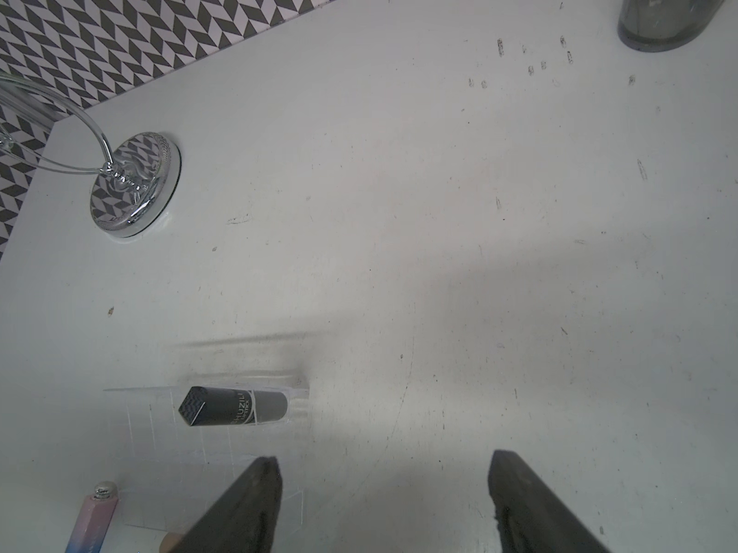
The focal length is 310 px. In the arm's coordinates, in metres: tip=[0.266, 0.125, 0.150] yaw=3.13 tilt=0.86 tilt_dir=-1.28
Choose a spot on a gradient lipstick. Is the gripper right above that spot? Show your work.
Gradient lipstick: pixel (92, 521)
Where the gripper would land: (434, 433)
Offset right in the picture ~ -0.316 m
Offset up in the picture ~ -0.078 m
Picture right, in the arm's axes = (cos(yaw), sin(yaw)) = (cos(3.13), sin(3.13)) = (-1.000, 0.012)
Picture up, in the arm's axes = (-sin(yaw), cos(yaw)) = (-0.012, -1.000)
Move = offset right * picture right + offset up * picture up = -0.316 * (-1.000, 0.012) + (-0.078) * (-0.012, -1.000) = (0.317, 0.074) m
Target = tip + move = (0.266, 0.125) + (0.317, 0.074) = (0.583, 0.199) m
Distance to move = sqrt(0.317**2 + 0.074**2) = 0.326 m
Lined up (within 0.02 m)? 0.326 >= 0.02, so no
